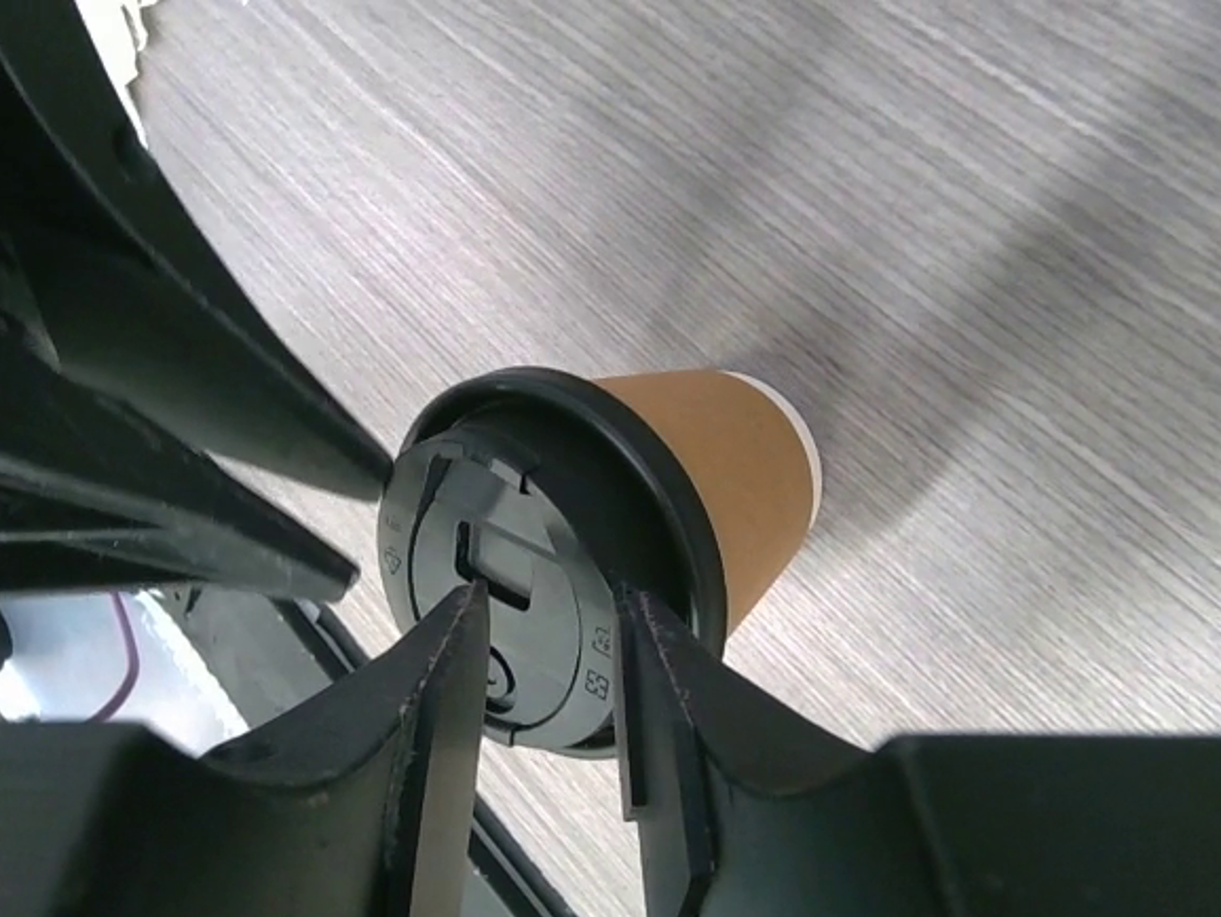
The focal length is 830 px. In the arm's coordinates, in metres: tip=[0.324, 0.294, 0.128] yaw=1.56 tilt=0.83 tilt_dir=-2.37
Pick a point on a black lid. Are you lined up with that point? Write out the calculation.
Black lid: pixel (533, 487)
Where the gripper would land if lowered vertically: (575, 593)
Error right in the picture ≈ -0.009 m
Error up in the picture ≈ 0.020 m
Picture right, in the arm's axes = (cos(yaw), sin(yaw)) = (cos(1.56), sin(1.56)) = (0.011, 1.000)
Picture up, in the arm's axes = (-sin(yaw), cos(yaw)) = (-1.000, 0.011)
Move = error right × picture right + error up × picture up = -0.009 × (0.011, 1.000) + 0.020 × (-1.000, 0.011) = (-0.020, -0.009) m
Target = tip + move = (0.324, 0.294) + (-0.020, -0.009) = (0.304, 0.285) m
Length of the move = √((-0.020)² + (-0.009)²) = 0.022 m
Lined up (within 0.02 m)? 0.022 ≥ 0.02, so no
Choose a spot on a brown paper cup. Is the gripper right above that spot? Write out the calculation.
Brown paper cup: pixel (744, 448)
Where the gripper would land if lowered vertically: (575, 593)
Error right in the picture ≈ 0.005 m
Error up in the picture ≈ 0.017 m
Picture right, in the arm's axes = (cos(yaw), sin(yaw)) = (cos(1.56), sin(1.56)) = (0.011, 1.000)
Picture up, in the arm's axes = (-sin(yaw), cos(yaw)) = (-1.000, 0.011)
Move = error right × picture right + error up × picture up = 0.005 × (0.011, 1.000) + 0.017 × (-1.000, 0.011) = (-0.017, 0.005) m
Target = tip + move = (0.324, 0.294) + (-0.017, 0.005) = (0.307, 0.299) m
Length of the move = √((-0.017)² + 0.005²) = 0.018 m
Lined up (within 0.02 m)? 0.018 < 0.02, so yes
